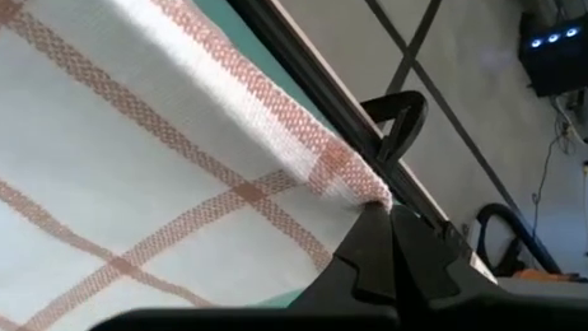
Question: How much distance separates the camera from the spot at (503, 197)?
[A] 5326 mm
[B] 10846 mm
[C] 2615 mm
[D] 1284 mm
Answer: C

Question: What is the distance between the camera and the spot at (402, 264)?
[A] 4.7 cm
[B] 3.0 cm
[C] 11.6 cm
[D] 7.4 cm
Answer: D

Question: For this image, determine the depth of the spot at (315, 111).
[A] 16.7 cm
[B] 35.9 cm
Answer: B

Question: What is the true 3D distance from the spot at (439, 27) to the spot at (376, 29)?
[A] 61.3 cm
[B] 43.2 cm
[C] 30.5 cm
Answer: A

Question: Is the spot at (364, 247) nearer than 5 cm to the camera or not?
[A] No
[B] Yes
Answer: A

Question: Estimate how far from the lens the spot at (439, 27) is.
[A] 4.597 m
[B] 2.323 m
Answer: B

